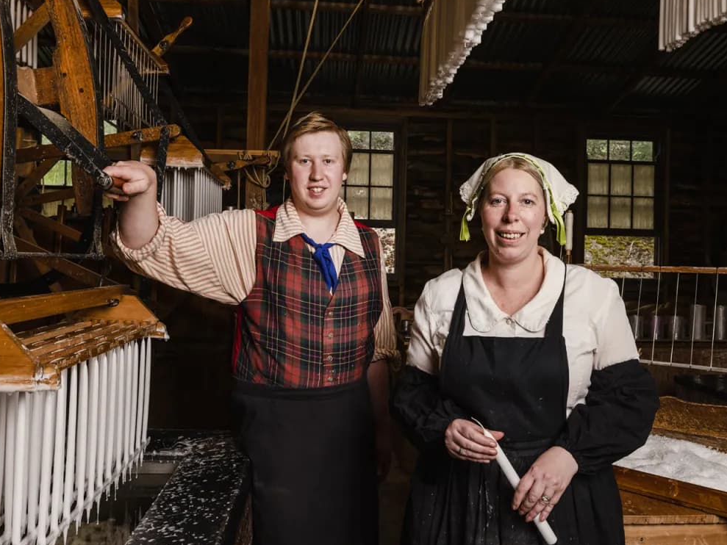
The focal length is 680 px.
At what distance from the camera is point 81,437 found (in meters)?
1.44

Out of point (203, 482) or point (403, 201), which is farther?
point (403, 201)

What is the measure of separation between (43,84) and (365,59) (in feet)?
25.1

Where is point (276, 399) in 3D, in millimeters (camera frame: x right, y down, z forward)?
(-281, 412, 2224)

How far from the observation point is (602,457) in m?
1.87

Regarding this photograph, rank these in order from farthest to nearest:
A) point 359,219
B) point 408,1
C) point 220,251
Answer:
point 359,219
point 408,1
point 220,251

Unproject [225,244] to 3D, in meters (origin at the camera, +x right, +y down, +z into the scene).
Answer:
(-0.46, -0.10, 2.29)

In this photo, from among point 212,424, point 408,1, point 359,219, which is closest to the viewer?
point 212,424

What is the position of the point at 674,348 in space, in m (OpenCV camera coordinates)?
(3.01, 0.73, 6.52)

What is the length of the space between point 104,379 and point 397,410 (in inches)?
34.2

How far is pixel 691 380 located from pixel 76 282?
397cm

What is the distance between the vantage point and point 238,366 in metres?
2.32

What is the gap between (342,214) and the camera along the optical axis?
244 centimetres

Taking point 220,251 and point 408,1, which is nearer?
point 220,251

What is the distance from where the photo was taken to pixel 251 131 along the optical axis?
4620 mm

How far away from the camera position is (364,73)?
9.25 m

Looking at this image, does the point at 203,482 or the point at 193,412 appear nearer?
the point at 203,482

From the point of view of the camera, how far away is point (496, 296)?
205cm

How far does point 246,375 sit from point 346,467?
454 millimetres

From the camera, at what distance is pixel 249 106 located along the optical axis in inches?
182

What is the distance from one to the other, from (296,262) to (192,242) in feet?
1.12

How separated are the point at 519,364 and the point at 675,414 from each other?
1.61 metres

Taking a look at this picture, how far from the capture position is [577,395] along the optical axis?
1.97 m
